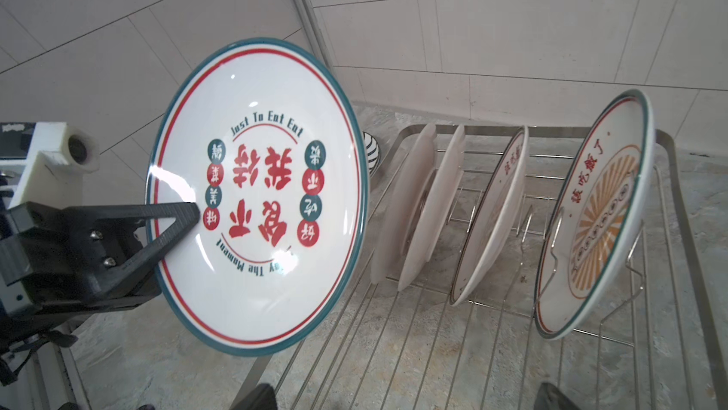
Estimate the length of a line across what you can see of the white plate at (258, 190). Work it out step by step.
True size ≈ 19.7 cm
Edge pixels: (241, 42), (276, 352)
Size in pixels = √((276 - 241)² + (352 - 42)²) = 312 px
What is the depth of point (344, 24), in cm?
65.2
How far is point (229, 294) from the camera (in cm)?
21.6
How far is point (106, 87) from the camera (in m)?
0.484
